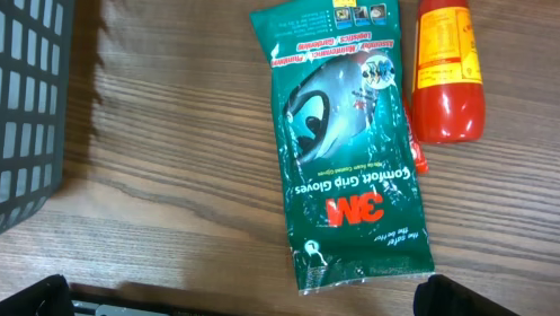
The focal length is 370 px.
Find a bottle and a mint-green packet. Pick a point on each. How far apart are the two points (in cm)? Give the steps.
Bottle: at (447, 95), depth ≈ 32.3 cm
Mint-green packet: at (328, 34), depth ≈ 34.0 cm
Offset across the image ≈ 11.9 cm
Depth offset = 34.0 - 32.3 = 1.7 cm
Straight-line distance = √(offset across the image² + depth offset²) = √(11.9² + 1.7²) = 12.0 cm
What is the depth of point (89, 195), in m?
0.388
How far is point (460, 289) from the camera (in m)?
0.083
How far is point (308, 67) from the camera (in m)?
0.345
